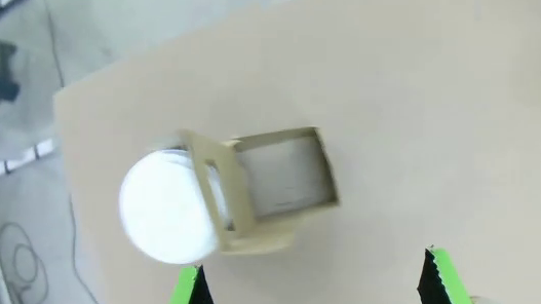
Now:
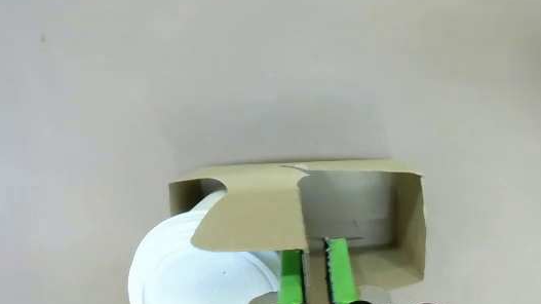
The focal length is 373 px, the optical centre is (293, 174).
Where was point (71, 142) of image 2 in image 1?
[346, 218]
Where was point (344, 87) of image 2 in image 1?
[530, 132]
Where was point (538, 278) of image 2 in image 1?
out of view
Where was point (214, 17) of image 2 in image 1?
[440, 100]
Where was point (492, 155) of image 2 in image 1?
out of view
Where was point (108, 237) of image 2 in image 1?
[393, 286]
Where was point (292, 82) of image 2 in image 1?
[501, 136]
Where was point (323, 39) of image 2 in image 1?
[510, 102]
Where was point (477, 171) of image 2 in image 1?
out of view
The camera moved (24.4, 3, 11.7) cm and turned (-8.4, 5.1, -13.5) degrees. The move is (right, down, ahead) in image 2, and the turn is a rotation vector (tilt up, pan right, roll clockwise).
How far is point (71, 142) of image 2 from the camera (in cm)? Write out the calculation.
Match in image 1: (346, 218)
Lens distortion: too large to triangulate
Depth ≈ 33.2 cm
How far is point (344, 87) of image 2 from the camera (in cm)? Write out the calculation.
Match in image 1: (530, 132)
Lens distortion: too large to triangulate
Depth ≈ 33.0 cm
